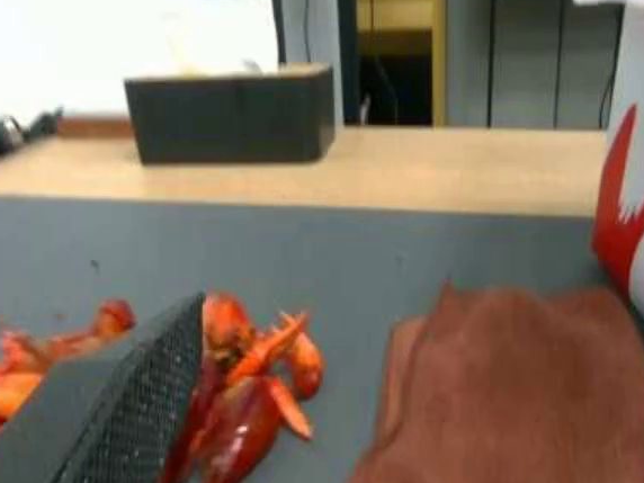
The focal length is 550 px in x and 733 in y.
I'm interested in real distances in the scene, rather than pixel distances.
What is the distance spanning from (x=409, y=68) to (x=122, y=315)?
2260mm

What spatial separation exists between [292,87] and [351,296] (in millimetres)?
303

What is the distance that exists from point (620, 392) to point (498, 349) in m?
0.068

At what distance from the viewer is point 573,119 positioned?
8.427 ft

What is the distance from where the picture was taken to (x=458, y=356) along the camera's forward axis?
0.290m

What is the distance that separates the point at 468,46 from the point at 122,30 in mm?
2106

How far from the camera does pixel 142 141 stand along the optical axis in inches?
27.55

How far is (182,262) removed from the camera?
0.462 meters

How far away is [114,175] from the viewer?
676mm

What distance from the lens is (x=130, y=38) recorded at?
835 mm

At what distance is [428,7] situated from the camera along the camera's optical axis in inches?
87.05

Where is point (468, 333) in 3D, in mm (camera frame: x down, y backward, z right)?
(41, -308, 86)

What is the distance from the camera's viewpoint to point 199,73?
667 millimetres

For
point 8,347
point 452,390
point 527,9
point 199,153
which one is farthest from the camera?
point 527,9

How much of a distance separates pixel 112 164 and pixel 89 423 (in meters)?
0.673

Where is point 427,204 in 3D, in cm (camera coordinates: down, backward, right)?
(-2.7, -52.8, 10.4)

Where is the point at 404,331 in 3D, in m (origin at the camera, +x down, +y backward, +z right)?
(0.043, -0.338, 0.053)

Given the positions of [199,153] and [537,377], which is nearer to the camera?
[537,377]

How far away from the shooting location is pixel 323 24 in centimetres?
114.5

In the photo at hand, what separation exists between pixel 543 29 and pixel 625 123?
7.935 feet

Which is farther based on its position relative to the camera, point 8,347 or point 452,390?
point 8,347

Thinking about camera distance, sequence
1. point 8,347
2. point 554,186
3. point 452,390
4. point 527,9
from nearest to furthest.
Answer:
point 452,390
point 8,347
point 554,186
point 527,9

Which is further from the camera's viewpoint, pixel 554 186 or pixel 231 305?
pixel 554 186
